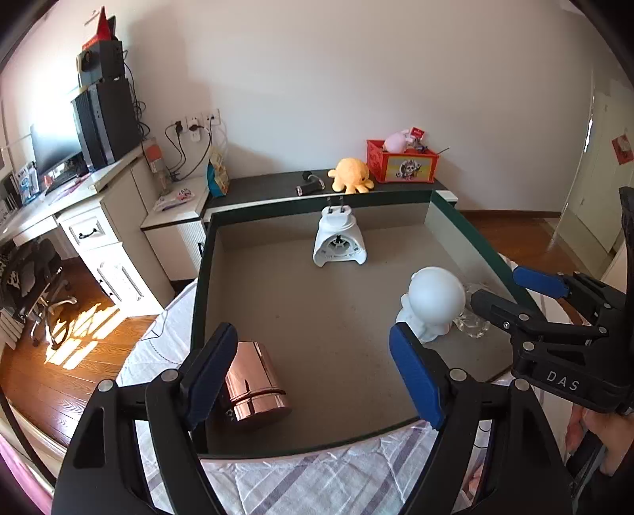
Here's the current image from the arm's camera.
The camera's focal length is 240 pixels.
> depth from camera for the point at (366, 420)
Approximately 5.9 in.
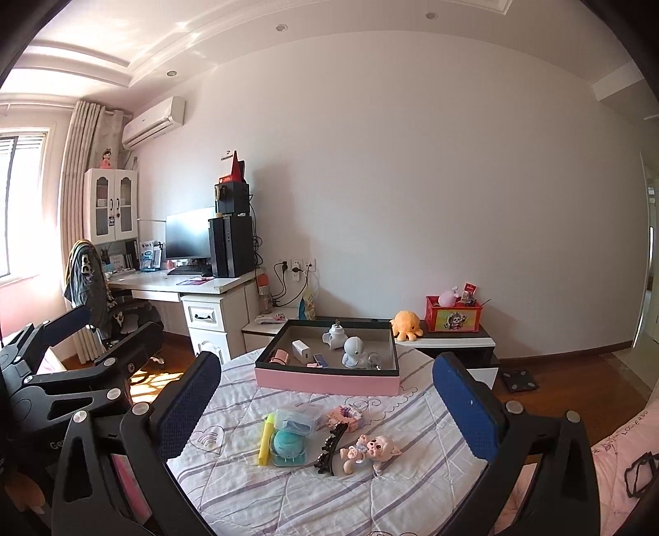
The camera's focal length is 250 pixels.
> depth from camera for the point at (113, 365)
Approximately 3.3 in.
